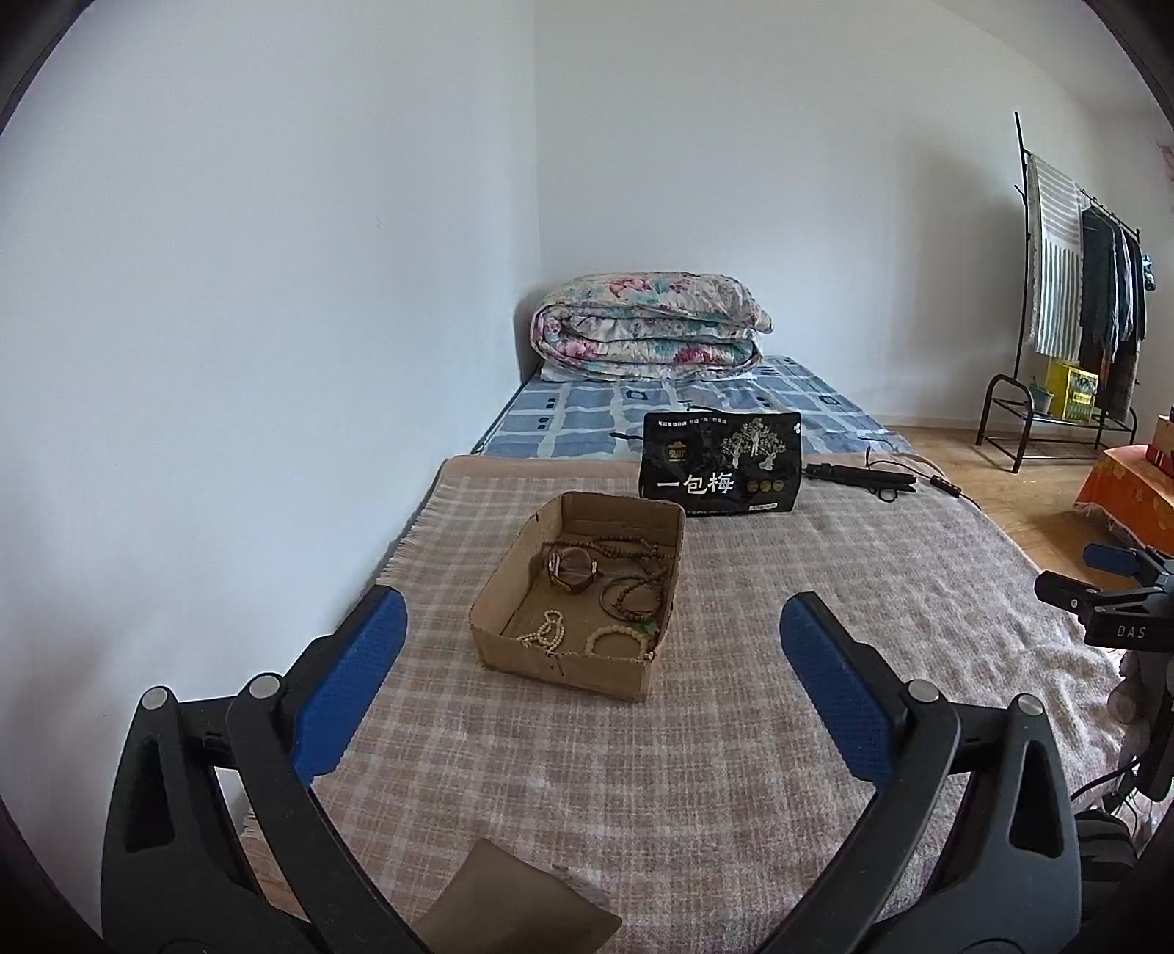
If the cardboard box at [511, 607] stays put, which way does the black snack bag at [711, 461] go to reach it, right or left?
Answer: Left
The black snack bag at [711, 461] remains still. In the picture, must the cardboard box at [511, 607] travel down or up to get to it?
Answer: Up
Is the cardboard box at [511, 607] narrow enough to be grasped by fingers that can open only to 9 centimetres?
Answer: Nope
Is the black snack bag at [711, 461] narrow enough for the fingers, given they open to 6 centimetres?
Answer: Nope
